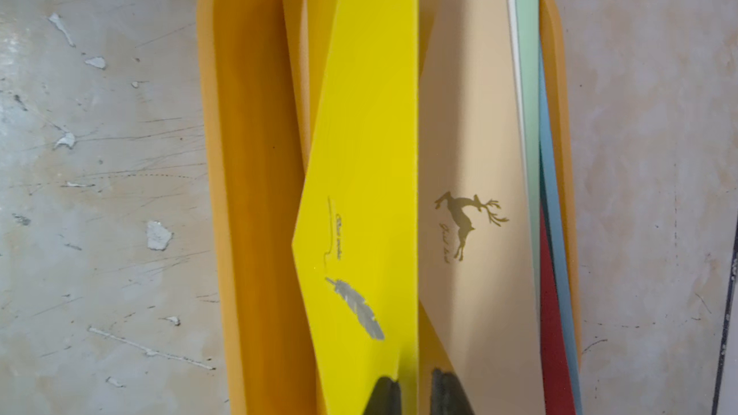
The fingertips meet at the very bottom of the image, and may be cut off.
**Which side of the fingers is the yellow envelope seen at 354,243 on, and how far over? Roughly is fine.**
Left by 2 cm.

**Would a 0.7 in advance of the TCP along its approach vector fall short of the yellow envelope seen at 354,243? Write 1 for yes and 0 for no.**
1

